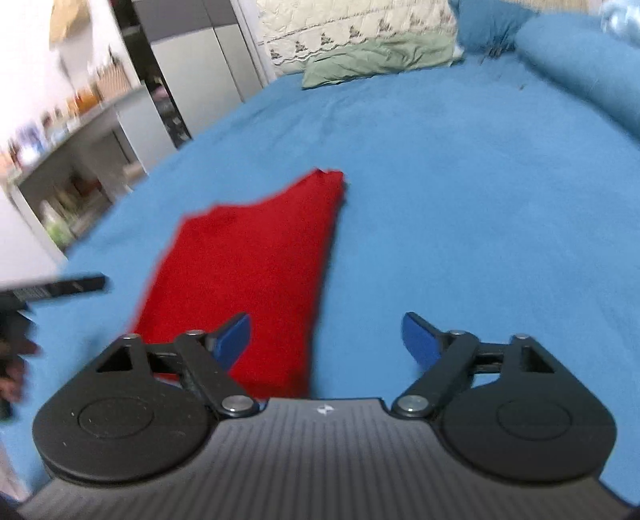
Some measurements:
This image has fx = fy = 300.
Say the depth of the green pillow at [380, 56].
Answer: roughly 94.5cm
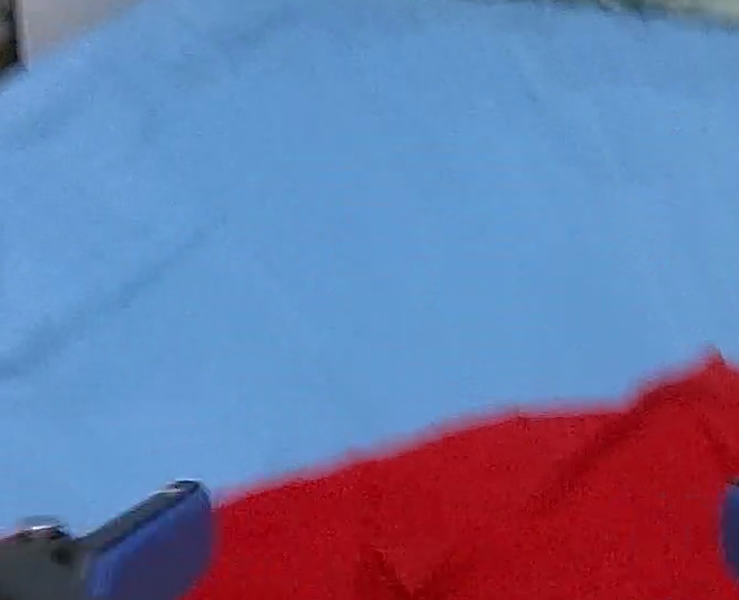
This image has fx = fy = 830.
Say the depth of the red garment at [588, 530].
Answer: roughly 33.3cm
